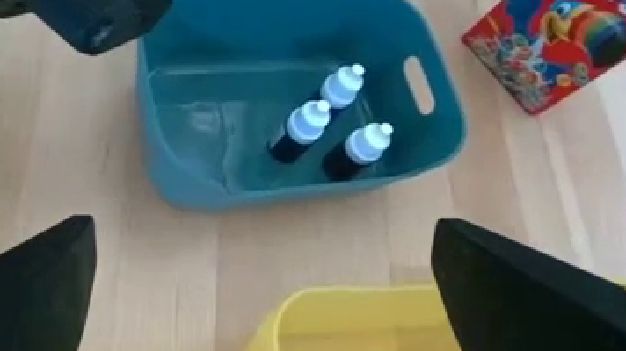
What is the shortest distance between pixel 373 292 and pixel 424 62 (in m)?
0.138

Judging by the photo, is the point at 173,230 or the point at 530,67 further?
the point at 530,67

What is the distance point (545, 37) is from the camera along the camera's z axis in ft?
1.215

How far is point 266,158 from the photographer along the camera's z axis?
30.5 centimetres

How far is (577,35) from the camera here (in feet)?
1.173

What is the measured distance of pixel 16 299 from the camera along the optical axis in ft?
0.226

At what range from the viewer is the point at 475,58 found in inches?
16.07

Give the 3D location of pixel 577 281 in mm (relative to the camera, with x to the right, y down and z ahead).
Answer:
(35, 14, 85)

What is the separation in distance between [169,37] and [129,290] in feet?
0.411

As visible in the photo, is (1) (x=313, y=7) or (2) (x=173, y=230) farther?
(1) (x=313, y=7)

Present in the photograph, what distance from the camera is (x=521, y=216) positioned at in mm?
366

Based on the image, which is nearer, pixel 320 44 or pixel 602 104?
pixel 320 44

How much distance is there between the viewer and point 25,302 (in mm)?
71

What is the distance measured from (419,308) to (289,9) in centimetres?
15.9

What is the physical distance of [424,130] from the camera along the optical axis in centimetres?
31.2

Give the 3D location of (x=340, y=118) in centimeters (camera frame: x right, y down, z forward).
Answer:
(1.4, -3.3, 33.2)

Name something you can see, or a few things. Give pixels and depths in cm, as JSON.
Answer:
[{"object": "teal bin", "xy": [183, 42], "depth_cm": 28.6}]

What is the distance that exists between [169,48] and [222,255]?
0.109 meters
